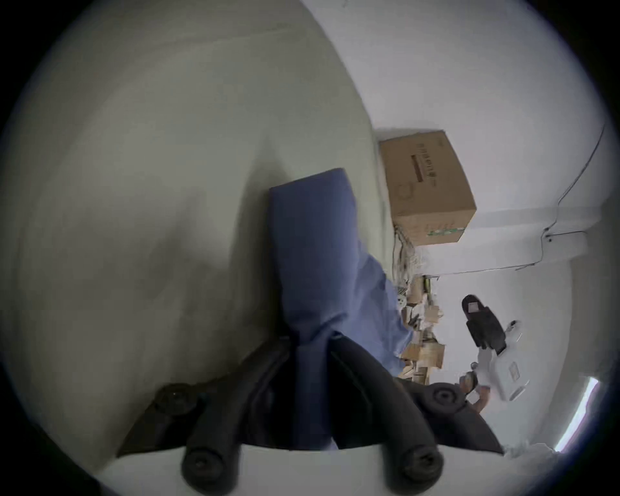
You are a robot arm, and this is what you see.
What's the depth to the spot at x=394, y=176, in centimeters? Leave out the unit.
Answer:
94.4
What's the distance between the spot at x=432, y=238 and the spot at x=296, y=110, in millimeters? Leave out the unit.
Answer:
1266
